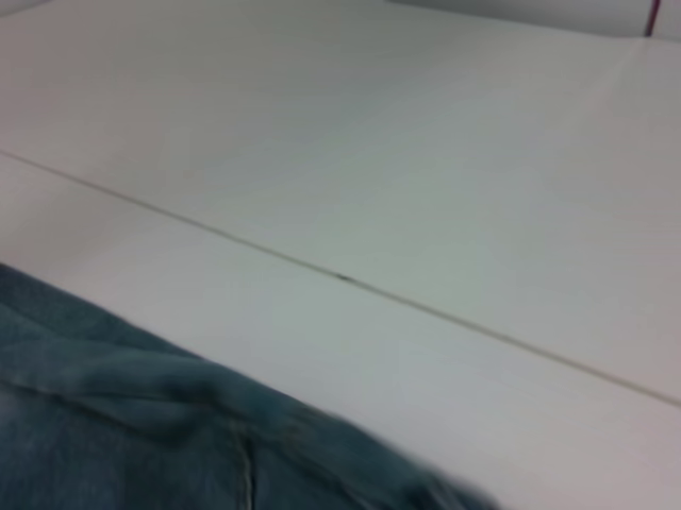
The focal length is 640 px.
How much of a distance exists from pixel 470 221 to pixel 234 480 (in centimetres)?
27.2

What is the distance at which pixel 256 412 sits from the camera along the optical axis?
34.3 centimetres

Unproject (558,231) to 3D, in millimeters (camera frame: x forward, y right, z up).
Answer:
(484, 157, 19)

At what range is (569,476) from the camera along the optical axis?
0.315 m

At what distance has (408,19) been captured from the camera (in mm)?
907

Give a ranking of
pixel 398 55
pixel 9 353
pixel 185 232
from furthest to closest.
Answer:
pixel 398 55 > pixel 185 232 > pixel 9 353

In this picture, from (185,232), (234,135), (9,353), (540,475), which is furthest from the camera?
(234,135)

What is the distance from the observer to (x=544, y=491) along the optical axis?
30.8cm

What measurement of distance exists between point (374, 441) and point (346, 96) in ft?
1.476

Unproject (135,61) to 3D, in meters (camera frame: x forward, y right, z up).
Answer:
(0.779, -0.254, 0.235)

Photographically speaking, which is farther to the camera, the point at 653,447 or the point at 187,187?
the point at 187,187

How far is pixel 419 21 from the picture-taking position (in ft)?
2.945

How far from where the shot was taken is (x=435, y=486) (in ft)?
1.014

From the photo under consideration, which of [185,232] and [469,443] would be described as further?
[185,232]

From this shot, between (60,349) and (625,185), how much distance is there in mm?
443

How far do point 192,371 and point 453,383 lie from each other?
0.484ft

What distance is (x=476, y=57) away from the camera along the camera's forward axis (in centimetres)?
78.4

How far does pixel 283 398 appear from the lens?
353mm

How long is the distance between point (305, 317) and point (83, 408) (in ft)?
0.449

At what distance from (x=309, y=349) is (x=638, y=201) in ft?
0.997

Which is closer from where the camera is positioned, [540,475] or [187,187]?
[540,475]

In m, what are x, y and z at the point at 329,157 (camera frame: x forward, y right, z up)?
(0.580, -0.016, 0.089)

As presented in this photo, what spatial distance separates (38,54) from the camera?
2.622 ft
